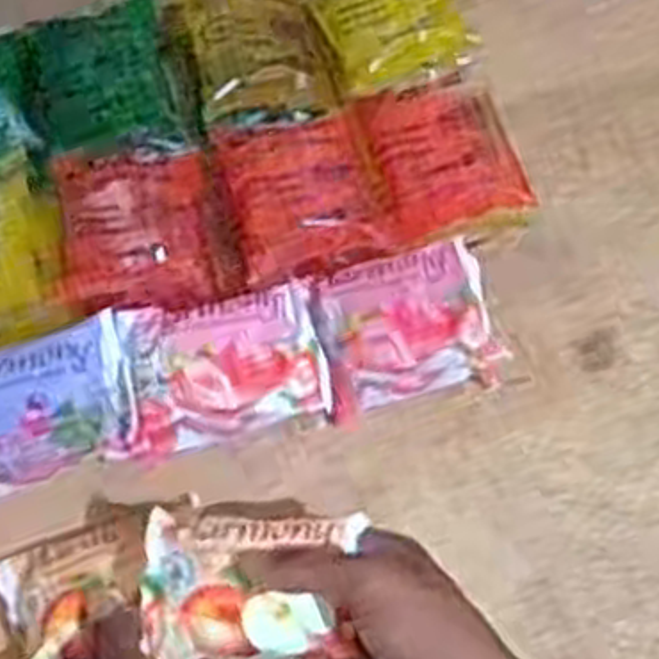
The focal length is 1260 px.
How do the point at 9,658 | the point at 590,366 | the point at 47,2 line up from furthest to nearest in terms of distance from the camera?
the point at 47,2, the point at 590,366, the point at 9,658

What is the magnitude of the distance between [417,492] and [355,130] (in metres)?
0.191

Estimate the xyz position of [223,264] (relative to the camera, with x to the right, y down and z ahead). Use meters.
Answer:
(-0.054, -0.033, 0.638)

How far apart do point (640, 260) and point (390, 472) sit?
0.630ft

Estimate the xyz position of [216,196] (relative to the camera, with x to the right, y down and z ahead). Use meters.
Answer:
(-0.059, -0.069, 0.650)

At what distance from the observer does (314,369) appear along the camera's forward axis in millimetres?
632

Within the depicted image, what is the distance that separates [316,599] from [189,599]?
0.056 metres

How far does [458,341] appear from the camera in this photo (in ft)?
2.089

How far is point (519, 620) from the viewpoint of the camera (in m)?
0.629

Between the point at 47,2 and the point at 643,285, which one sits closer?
the point at 643,285

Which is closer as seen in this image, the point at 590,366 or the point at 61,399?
the point at 61,399

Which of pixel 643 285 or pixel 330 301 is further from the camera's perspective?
pixel 643 285

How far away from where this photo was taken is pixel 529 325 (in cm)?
68.1

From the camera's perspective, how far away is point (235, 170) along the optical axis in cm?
65.9

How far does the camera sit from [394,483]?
64.5cm

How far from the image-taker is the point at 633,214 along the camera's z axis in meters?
0.728

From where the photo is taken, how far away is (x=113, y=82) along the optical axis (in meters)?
0.672

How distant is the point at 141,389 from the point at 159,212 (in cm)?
9.2

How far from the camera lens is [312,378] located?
2.067 ft

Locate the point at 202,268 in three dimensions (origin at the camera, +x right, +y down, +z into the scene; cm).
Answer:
(-6.4, -3.1, 63.1)

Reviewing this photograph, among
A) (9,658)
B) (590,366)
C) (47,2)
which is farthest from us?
(47,2)

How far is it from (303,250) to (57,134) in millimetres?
146

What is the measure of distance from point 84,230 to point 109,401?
90 mm
